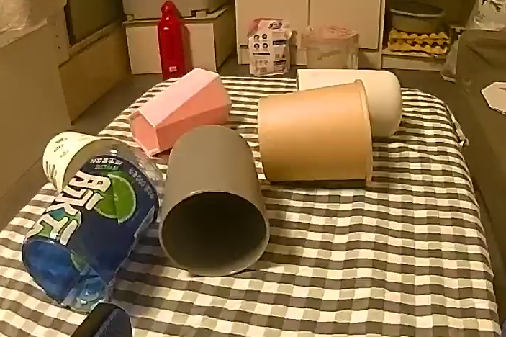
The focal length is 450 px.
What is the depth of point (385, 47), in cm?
206.8
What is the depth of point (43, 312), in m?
0.25
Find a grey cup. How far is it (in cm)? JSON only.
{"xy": [212, 221], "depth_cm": 32.5}
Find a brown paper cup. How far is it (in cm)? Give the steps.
Pixel: (312, 134)
Opposite edges: (259, 139), (370, 131)
Apparent size = sqrt((370 - 259)^2 + (139 - 131)^2) = 111 px
True size: about 8.6 cm
Distance from the camera = focal length * true size / apparent size = 450 * 8.6 / 111 = 34.9 cm
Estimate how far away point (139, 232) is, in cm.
27.6
